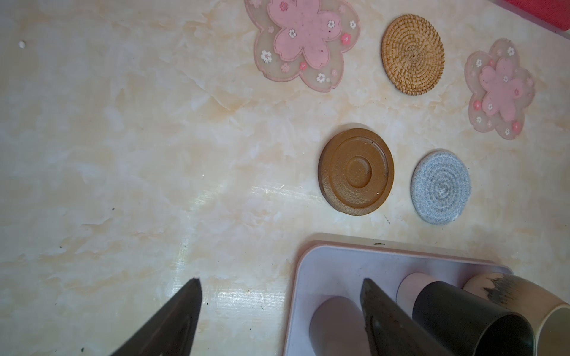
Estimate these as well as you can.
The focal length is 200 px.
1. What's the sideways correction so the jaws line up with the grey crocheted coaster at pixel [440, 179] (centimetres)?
right by 24.5 cm
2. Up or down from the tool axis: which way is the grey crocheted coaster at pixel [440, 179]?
down
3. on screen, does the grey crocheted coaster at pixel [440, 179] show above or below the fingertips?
above
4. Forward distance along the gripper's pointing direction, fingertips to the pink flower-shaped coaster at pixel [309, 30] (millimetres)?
248 mm
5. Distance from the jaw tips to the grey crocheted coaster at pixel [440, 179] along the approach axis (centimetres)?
20.1 cm
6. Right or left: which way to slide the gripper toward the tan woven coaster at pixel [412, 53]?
right
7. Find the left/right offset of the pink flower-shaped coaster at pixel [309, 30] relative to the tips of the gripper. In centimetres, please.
right by 4.2 cm
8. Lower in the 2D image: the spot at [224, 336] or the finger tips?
the spot at [224, 336]
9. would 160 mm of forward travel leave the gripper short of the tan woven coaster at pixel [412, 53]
yes
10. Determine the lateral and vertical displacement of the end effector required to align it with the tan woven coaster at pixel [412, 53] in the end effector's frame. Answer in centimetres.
right by 19.7 cm, then up by 10.5 cm
